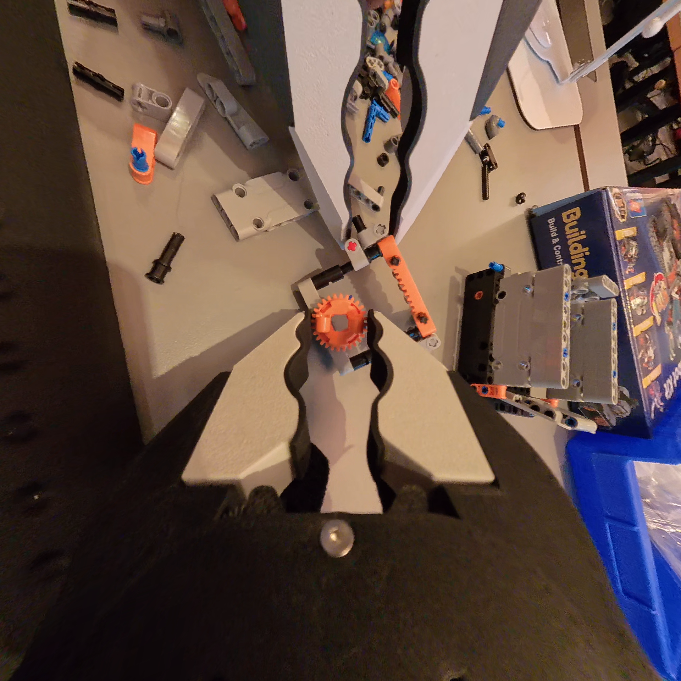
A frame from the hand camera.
Prompt: What's the straight distance from the blue bin at (623, 552) over to pixel (285, 50)?
a) 42.2 cm b) 24.3 cm
Response: a) 42.2 cm

Prompt: Find the distance between the blue bin at (623, 552) and the camera.
a) 14.7 cm b) 25.4 cm
Response: b) 25.4 cm

Prompt: what depth is the desk at (228, 313) at
a) 3.1 cm b) 13.9 cm c) 6.6 cm
Response: b) 13.9 cm

Prompt: How far does pixel (167, 349) lie from the point of view of this shot?
a) 30.9 cm b) 12.5 cm c) 19.6 cm
Response: b) 12.5 cm

Prompt: Please compute the straight-line distance between pixel (372, 206) and the desk at (228, 313).
a) 11.8 cm b) 17.3 cm c) 25.5 cm d) 37.6 cm
Response: a) 11.8 cm

Prompt: distance camera pixel (372, 206)
a) 8.6 cm b) 18.9 cm
Response: b) 18.9 cm

Prompt: Let me check the distance from pixel (356, 260) to pixel (612, 131).
a) 113.8 cm b) 57.3 cm c) 28.9 cm
Response: b) 57.3 cm

